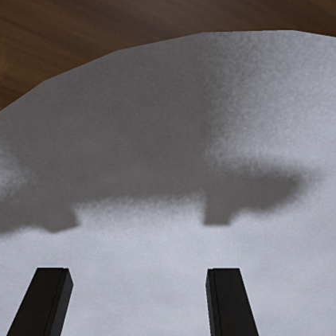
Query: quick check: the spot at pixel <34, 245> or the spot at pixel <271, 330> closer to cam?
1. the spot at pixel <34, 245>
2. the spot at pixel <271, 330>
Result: 1.
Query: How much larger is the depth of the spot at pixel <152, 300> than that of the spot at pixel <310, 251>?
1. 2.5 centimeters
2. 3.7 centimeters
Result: 1.
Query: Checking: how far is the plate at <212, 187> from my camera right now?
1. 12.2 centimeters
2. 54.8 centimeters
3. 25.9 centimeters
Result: 1.
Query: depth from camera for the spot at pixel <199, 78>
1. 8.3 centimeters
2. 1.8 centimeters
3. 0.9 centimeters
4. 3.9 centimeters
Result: 1.
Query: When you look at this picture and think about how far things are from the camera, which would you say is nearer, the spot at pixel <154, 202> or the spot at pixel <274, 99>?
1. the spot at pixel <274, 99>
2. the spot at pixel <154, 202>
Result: 1.
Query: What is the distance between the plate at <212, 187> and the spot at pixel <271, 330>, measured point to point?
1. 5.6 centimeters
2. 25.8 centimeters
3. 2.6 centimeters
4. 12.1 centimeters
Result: 4.
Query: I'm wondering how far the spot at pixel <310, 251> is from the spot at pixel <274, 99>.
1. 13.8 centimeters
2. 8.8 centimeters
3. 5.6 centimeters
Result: 2.
